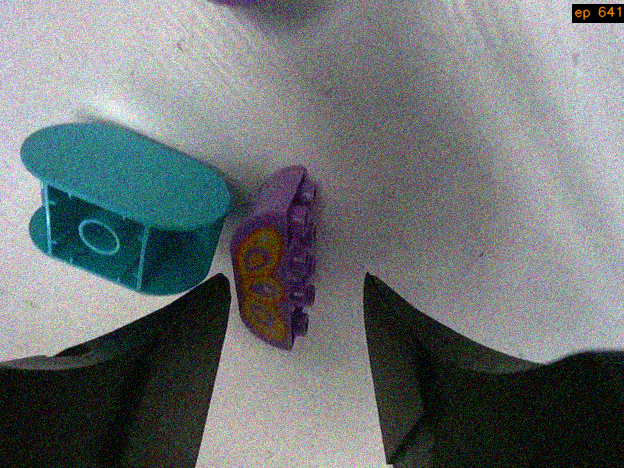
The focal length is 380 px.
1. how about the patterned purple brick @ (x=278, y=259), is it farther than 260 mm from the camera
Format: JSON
{"estimate": false}
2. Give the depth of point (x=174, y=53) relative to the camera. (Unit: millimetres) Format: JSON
{"estimate_mm": 119}
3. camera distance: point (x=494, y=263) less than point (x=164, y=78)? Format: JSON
{"estimate": false}
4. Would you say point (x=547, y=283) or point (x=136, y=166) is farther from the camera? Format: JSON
{"estimate": "point (x=547, y=283)"}
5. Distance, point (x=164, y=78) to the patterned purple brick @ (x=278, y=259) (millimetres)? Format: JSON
{"estimate_mm": 71}
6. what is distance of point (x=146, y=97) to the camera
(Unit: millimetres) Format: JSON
{"estimate_mm": 130}
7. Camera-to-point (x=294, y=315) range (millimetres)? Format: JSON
{"estimate_mm": 140}
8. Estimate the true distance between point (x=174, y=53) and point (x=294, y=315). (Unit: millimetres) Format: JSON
{"estimate_mm": 97}
